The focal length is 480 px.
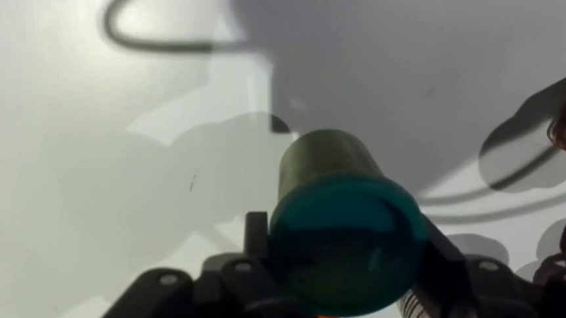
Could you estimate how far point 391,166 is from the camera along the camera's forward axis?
269 millimetres

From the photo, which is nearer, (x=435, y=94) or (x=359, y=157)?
(x=359, y=157)

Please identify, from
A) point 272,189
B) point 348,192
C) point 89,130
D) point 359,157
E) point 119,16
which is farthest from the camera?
point 272,189

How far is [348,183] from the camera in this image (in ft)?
0.45

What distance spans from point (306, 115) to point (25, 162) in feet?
0.50

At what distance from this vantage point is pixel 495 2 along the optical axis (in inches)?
9.39

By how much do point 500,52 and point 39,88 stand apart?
0.23 m

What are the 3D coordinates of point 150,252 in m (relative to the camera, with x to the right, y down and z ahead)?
(-0.078, 0.055, 0.277)

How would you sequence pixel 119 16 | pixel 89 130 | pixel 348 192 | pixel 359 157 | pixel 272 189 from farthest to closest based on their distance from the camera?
pixel 272 189 → pixel 89 130 → pixel 119 16 → pixel 359 157 → pixel 348 192

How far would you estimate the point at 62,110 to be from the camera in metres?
0.24

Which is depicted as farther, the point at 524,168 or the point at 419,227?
the point at 524,168

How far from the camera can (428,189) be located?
10.89 inches

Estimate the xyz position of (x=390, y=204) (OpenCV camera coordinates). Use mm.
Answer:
(31, 13, 142)

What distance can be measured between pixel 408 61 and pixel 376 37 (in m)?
0.02

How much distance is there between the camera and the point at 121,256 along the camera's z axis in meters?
0.28

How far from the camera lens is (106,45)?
0.23 meters

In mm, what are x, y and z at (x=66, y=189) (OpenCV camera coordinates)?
(-119, 17, 257)

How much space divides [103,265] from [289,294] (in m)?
0.17

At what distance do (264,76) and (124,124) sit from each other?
0.250ft

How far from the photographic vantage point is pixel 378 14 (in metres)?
0.24

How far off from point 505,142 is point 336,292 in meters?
0.17

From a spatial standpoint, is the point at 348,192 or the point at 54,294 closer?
the point at 348,192

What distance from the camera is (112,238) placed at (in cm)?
27.2
